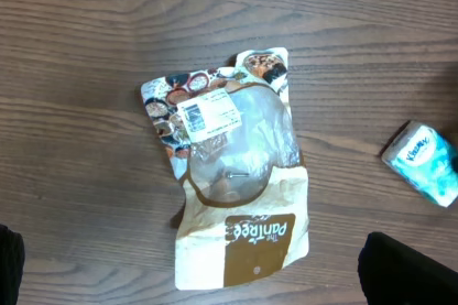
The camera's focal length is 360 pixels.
the white label located at 210,115 - width:
0.046m.
the white label located at 210,115 distance from viewpoint:
0.317m.
